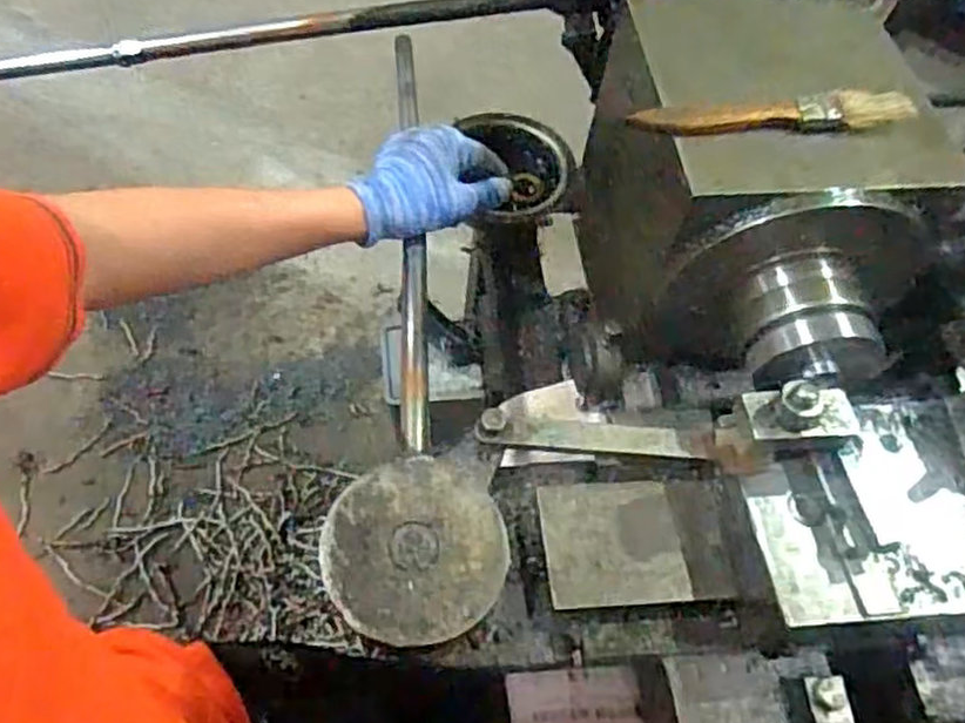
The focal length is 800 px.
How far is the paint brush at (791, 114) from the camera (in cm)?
43.0
